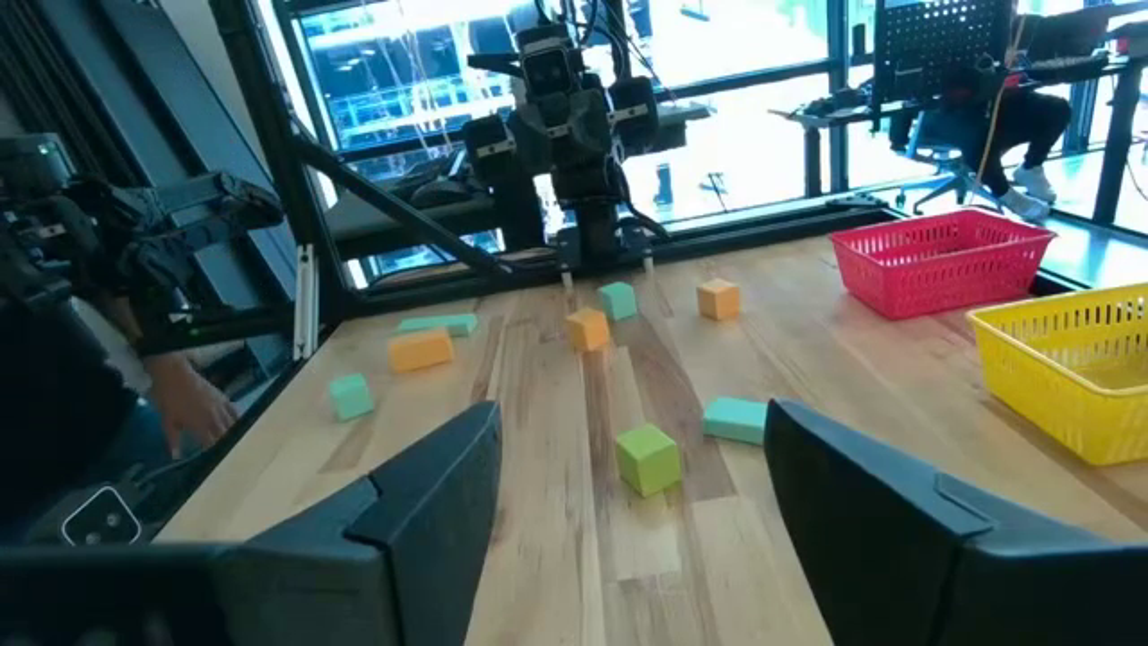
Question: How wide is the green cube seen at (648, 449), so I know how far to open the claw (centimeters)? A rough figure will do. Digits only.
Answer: 4

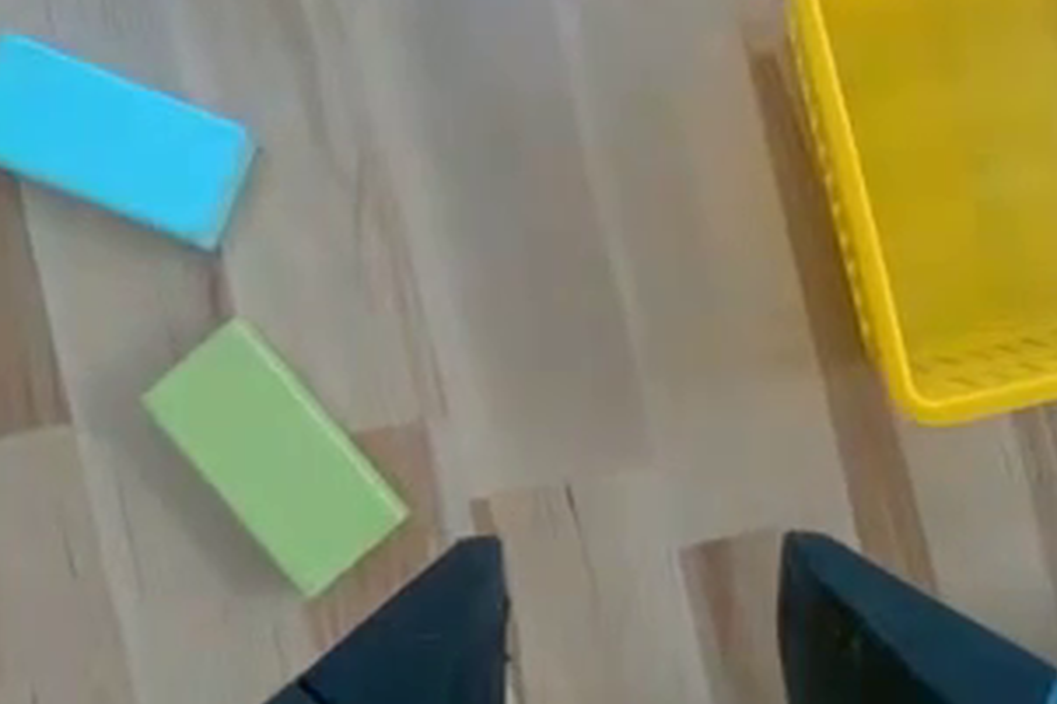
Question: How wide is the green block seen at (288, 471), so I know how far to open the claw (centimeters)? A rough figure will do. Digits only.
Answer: 3

